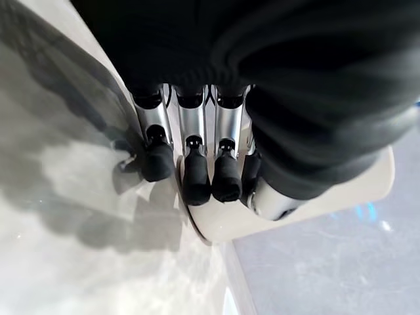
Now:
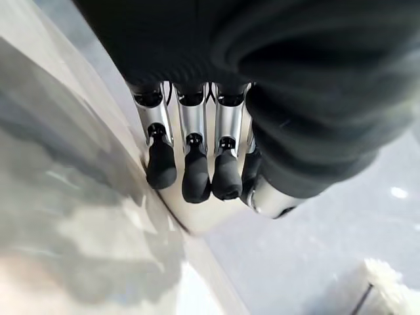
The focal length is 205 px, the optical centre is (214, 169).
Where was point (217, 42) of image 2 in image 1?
on the gripper
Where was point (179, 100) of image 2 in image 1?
on the gripper
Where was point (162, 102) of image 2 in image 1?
on the gripper
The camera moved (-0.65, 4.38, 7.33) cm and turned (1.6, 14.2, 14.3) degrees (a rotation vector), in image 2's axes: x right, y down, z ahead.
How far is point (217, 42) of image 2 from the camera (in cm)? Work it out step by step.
In image 1: it moves with the camera, so can't triangulate
Depth: about 5.6 cm
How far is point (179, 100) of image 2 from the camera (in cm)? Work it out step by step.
In image 1: it moves with the camera, so can't triangulate
Depth: about 12.8 cm
